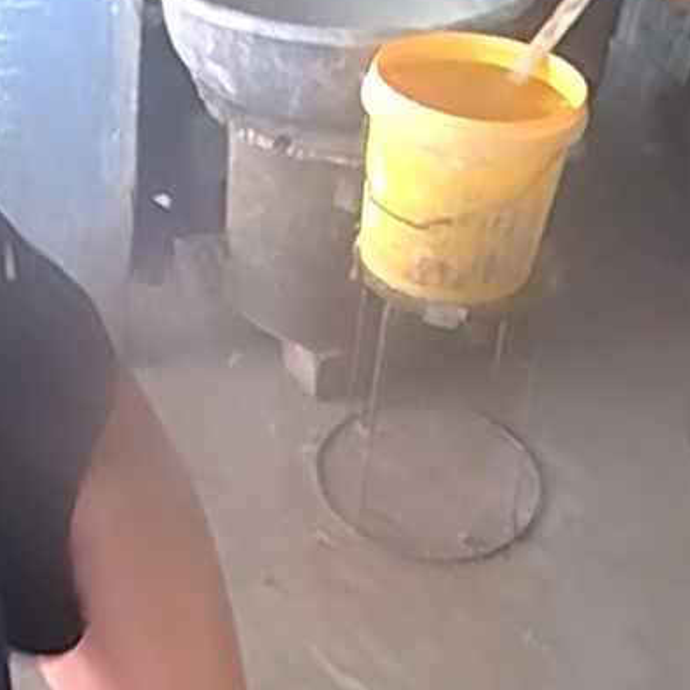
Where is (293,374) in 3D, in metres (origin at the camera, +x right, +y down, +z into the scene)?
(-0.086, 0.048, 1.998)

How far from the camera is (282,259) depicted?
195.3cm

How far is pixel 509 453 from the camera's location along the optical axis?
6.291ft

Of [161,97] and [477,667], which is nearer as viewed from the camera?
[477,667]

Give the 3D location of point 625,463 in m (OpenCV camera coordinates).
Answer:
(0.433, 0.184, 1.898)

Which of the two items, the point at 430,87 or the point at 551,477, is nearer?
the point at 430,87

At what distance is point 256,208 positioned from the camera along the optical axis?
6.308 feet

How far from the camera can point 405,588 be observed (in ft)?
5.51

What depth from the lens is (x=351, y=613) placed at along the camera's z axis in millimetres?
1630

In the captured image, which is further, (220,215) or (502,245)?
(220,215)

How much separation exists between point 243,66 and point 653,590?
930 millimetres

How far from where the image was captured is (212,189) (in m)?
1.99

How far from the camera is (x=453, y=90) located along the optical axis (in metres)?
1.55

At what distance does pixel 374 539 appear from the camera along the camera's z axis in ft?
5.77

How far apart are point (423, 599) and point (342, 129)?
650 mm

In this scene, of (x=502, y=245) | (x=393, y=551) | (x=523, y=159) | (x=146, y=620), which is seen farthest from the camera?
(x=393, y=551)

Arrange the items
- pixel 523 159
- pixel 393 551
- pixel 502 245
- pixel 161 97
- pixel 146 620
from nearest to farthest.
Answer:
1. pixel 146 620
2. pixel 523 159
3. pixel 502 245
4. pixel 393 551
5. pixel 161 97

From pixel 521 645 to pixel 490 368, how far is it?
1.672 feet

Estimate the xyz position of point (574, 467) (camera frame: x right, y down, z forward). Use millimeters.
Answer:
(354, 189, 1895)

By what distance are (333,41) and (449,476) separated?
0.68m

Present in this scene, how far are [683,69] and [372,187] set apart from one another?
4.889 feet

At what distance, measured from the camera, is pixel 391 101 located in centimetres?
138.5

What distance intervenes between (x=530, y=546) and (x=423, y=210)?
0.59 metres
